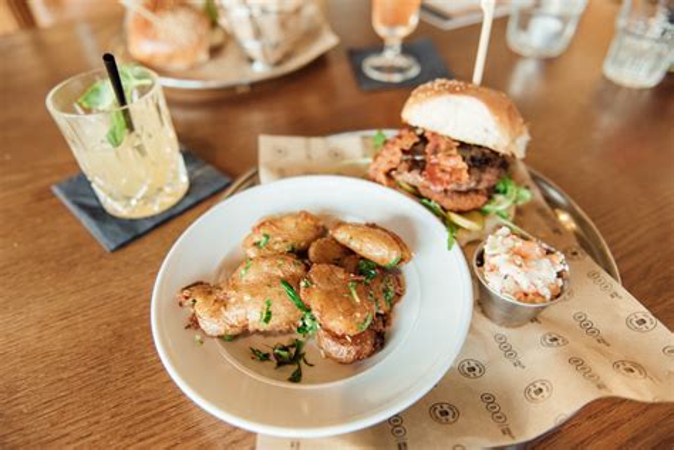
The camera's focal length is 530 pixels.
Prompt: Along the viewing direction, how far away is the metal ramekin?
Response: ~343 mm

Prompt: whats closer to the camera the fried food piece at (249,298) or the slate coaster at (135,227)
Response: the fried food piece

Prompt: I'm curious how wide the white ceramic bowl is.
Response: ~195 mm

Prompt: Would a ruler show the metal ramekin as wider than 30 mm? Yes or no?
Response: yes

